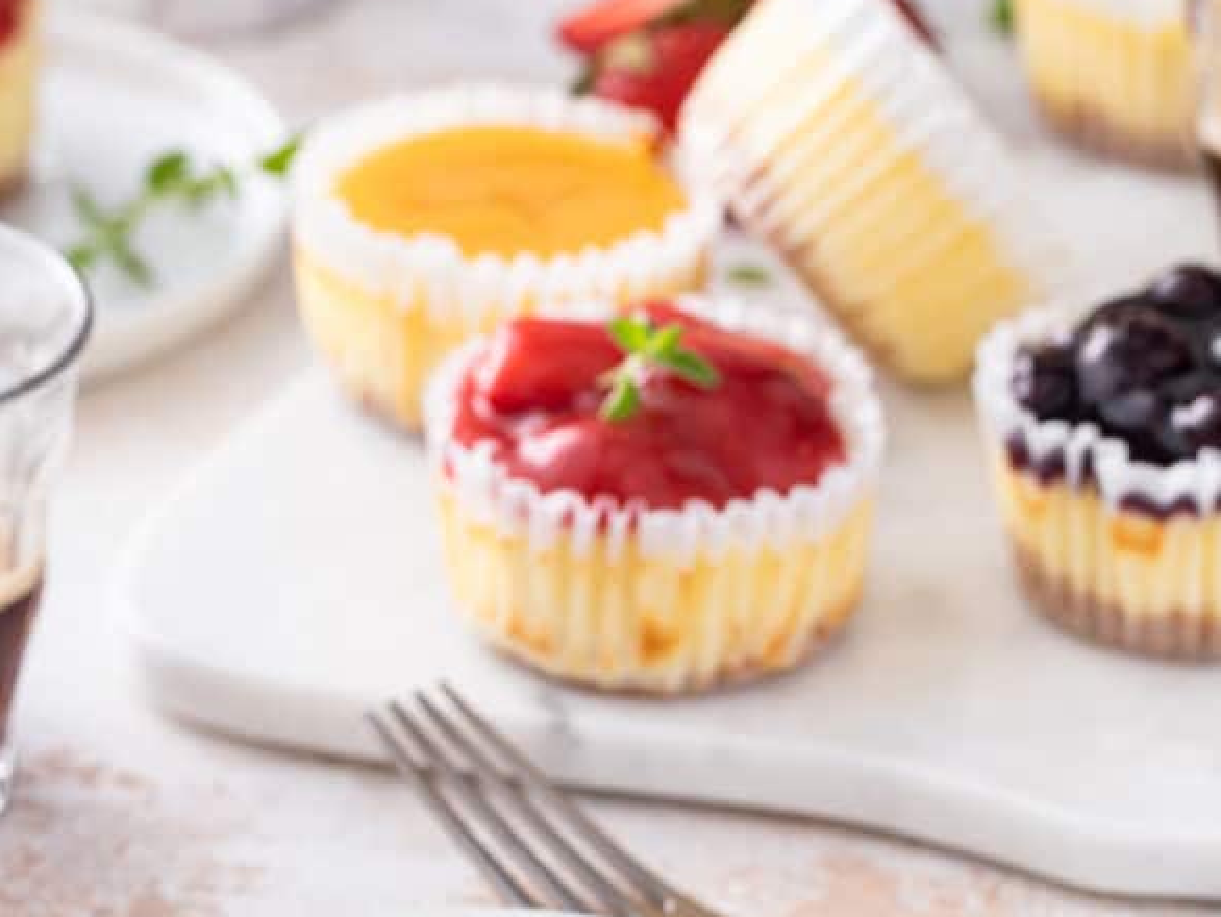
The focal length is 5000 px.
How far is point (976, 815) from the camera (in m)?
0.80
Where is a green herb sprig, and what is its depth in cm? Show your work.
Position in the image: (153, 196)
Edge pixels: (65, 253), (301, 136)
Size in the image = √((301 − 65)² + (253 − 136)²) = 263 px
True size ≈ 5.2 cm
Distance from the camera = focal length × true size ÷ size in the image = 5000 × 5.2 ÷ 263 = 98.9 cm
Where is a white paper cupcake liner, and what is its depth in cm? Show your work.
Position in the image: (692, 519)
Edge pixels: (457, 492), (884, 432)
Size in the image = √((884 − 457)² + (492 − 432)²) = 431 px
True size ≈ 7.1 cm
Distance from the camera = focal length × true size ÷ size in the image = 5000 × 7.1 ÷ 431 = 82.4 cm
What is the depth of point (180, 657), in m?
0.83
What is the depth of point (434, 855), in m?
0.80
